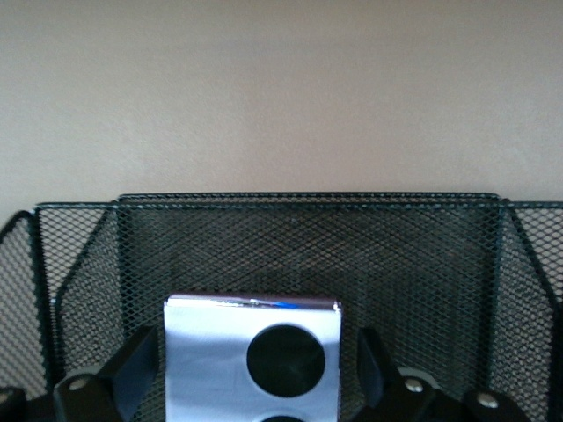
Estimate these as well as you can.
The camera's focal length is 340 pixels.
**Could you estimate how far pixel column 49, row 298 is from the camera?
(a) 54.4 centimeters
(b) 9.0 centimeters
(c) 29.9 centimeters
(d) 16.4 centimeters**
d

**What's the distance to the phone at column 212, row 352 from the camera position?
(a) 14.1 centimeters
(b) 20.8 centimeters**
a

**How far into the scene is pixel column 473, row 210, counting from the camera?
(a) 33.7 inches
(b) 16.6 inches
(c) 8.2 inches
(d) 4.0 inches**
c

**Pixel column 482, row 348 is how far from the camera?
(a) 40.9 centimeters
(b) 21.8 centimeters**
b

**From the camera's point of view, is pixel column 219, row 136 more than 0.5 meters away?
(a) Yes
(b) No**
b

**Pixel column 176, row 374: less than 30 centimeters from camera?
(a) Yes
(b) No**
a

